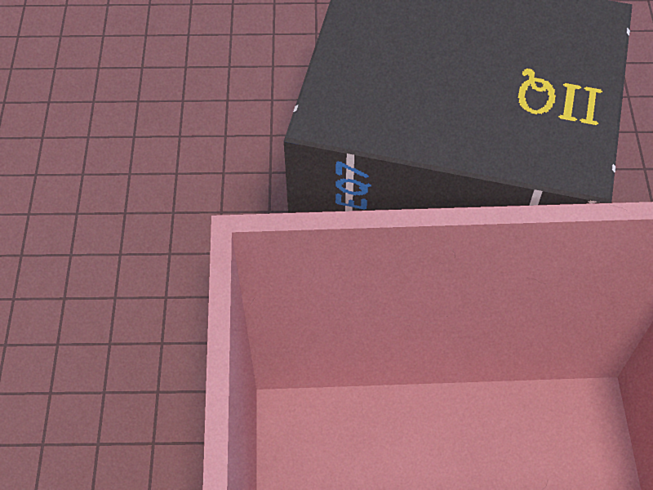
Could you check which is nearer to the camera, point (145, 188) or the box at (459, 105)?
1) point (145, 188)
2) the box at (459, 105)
2)
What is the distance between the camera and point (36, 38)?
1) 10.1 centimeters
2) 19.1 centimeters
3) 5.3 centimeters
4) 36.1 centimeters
4)
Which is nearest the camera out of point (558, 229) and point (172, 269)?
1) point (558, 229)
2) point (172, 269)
1)
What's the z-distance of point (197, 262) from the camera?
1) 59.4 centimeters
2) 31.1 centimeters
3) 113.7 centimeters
2)
